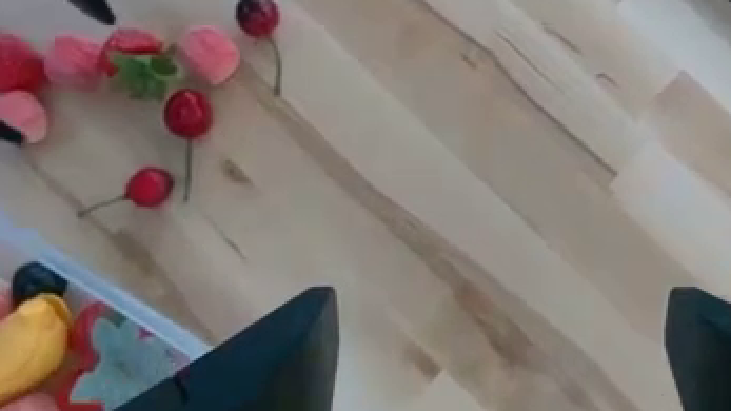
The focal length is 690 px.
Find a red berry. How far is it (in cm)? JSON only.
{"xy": [11, 72], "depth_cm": 35.3}
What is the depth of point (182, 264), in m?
0.365
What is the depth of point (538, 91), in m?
0.394
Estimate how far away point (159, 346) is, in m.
0.310
